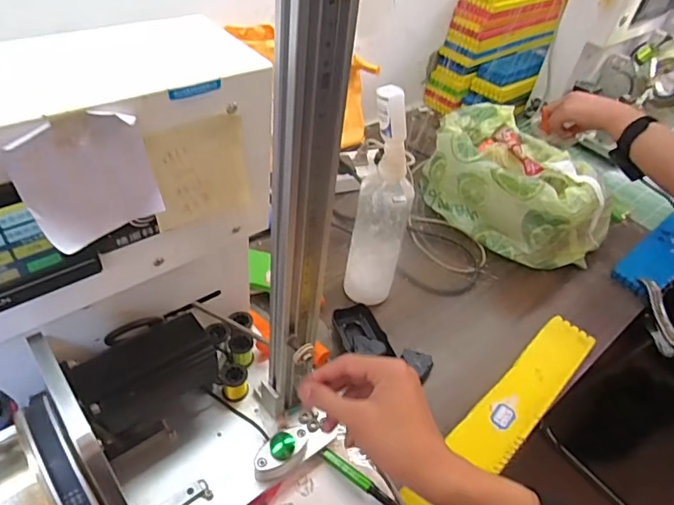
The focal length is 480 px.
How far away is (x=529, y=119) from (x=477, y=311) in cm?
54.6

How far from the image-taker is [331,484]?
47.2cm

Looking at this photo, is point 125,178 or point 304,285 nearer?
point 125,178

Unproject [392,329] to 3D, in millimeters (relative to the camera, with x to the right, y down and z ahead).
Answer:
(73, 101, 632)

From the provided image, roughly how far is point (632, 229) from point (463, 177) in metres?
0.34

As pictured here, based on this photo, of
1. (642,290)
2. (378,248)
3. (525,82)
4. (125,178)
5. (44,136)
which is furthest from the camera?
(525,82)

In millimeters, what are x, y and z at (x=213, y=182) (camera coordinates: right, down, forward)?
(-93, -52, 361)

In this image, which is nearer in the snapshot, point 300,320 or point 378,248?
point 300,320

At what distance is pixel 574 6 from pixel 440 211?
1.550 feet

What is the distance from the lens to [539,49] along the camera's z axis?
1.03 m

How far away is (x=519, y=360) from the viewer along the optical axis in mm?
596

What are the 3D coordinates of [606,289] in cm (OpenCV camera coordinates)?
(39.6, 5.5, 71.1)

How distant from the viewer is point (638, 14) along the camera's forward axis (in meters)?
0.90

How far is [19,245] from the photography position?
291 mm

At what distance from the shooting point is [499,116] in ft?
2.70

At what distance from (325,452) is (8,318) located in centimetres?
30.9

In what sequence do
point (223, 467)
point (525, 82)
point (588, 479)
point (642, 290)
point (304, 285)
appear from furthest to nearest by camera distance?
point (588, 479), point (525, 82), point (642, 290), point (223, 467), point (304, 285)

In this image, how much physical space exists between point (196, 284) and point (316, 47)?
31.4cm

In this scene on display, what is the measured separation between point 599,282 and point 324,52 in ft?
2.07

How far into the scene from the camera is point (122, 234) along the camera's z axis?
33.8 cm

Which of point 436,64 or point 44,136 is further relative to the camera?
point 436,64

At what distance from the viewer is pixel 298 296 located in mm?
381

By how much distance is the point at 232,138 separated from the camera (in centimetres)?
34.9
